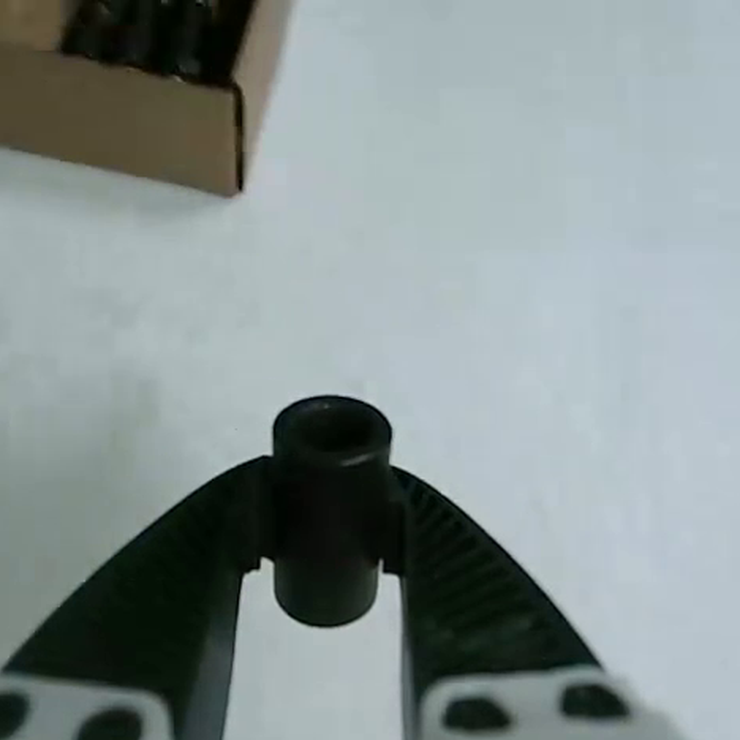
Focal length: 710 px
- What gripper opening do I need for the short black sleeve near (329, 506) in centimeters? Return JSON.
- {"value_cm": 2.3}
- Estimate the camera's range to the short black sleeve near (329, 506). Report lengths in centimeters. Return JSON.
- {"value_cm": 11.9}
